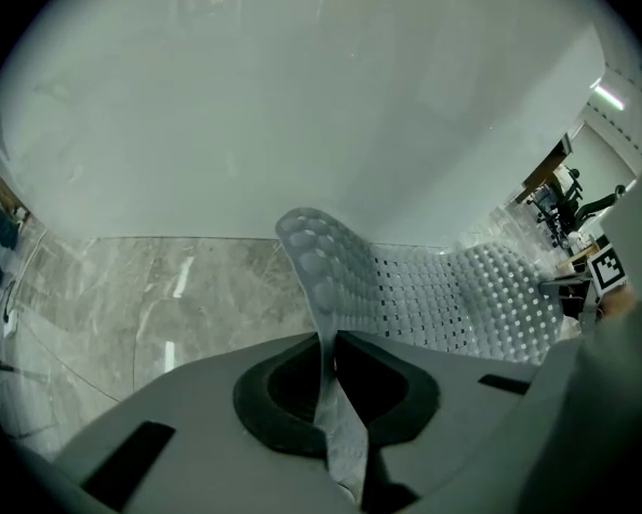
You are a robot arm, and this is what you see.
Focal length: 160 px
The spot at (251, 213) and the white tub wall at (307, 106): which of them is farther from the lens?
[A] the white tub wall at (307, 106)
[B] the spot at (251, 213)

B

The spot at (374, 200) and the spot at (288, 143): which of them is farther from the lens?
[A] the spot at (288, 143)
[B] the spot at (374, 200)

B

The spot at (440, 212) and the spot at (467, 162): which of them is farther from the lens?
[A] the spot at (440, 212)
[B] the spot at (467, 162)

A

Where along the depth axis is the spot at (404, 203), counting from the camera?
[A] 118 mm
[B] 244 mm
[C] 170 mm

B

